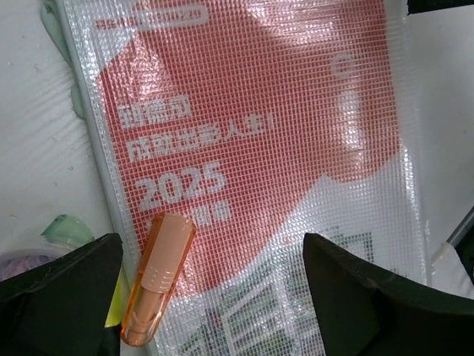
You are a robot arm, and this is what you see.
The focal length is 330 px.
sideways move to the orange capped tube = left 3.4 cm
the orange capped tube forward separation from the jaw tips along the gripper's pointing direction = 0.9 cm
